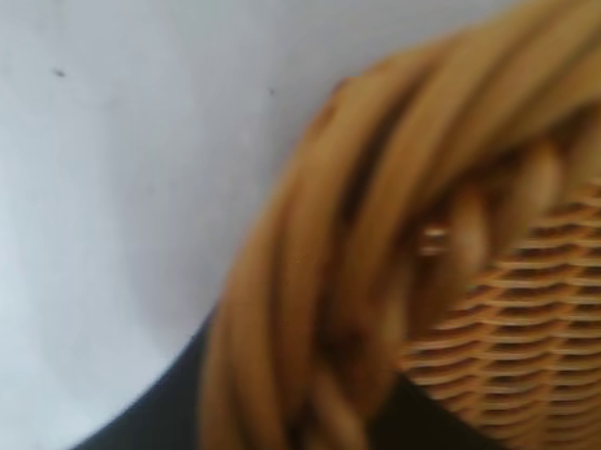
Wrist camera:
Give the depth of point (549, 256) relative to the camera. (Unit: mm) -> 160 millimetres
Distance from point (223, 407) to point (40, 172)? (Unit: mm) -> 79 millimetres
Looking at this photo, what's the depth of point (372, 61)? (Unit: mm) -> 149 millimetres
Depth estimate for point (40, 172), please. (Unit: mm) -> 139 millimetres
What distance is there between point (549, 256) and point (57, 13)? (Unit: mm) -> 120 millimetres
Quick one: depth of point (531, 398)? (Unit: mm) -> 174 millimetres
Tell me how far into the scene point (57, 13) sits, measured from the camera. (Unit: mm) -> 127 millimetres
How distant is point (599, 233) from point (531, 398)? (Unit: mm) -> 46 millimetres
